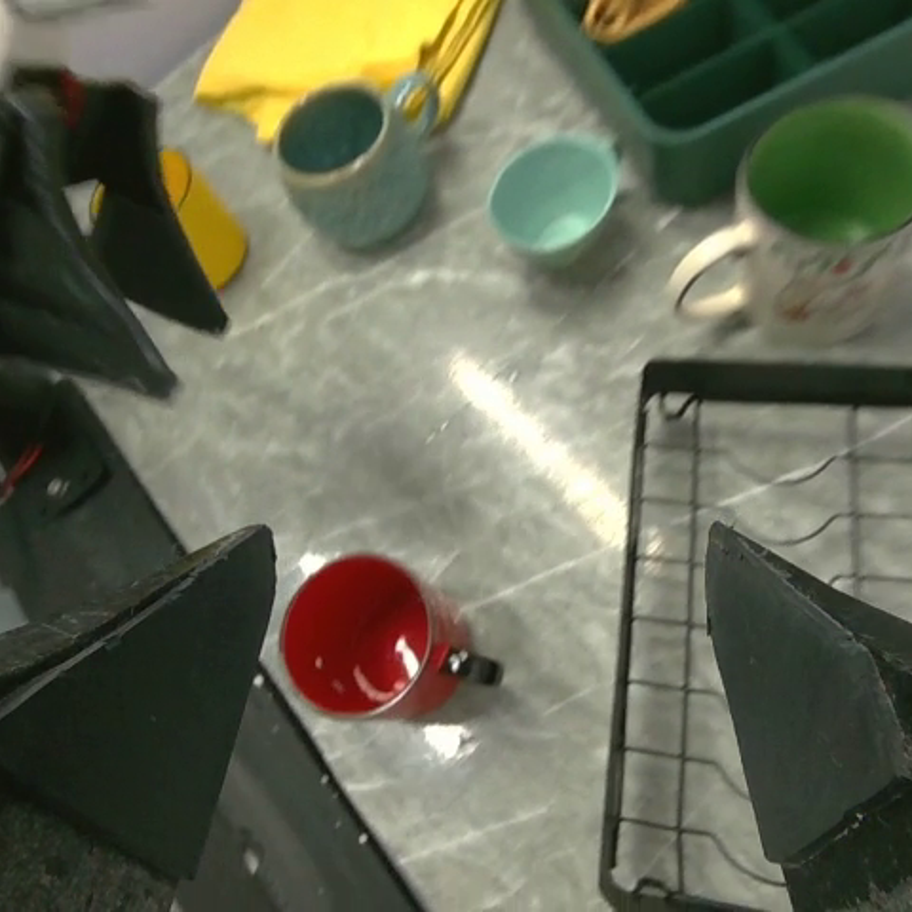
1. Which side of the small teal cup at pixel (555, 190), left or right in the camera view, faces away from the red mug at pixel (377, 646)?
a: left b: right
b
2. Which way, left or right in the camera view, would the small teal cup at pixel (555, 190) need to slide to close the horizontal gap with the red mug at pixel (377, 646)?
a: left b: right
a
